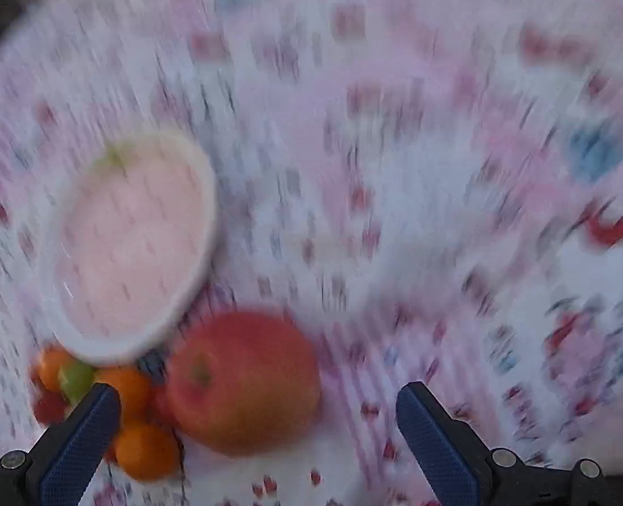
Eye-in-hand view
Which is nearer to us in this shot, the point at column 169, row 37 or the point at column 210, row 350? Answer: The point at column 210, row 350.
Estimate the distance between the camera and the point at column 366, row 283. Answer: Roughly 6.9 inches.
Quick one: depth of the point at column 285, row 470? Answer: Roughly 6.3 inches.
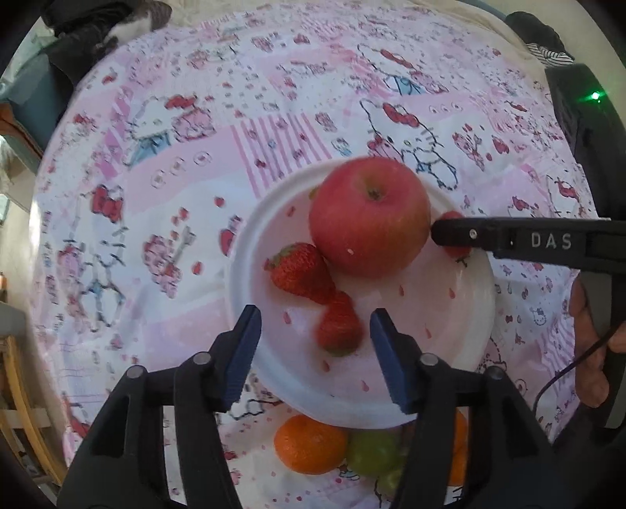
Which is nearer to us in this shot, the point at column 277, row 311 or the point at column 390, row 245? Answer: The point at column 390, row 245.
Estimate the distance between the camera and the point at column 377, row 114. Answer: Roughly 9.0 inches.
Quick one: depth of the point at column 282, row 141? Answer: Roughly 8.1 inches.
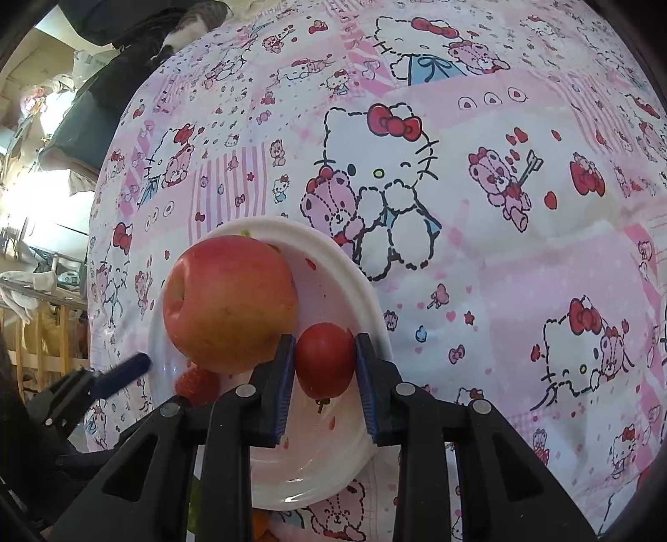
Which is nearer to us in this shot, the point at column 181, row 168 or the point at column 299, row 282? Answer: The point at column 299, row 282.
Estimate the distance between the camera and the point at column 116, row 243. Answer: Roughly 10.0 inches.
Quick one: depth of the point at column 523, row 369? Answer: Roughly 3.7 inches.
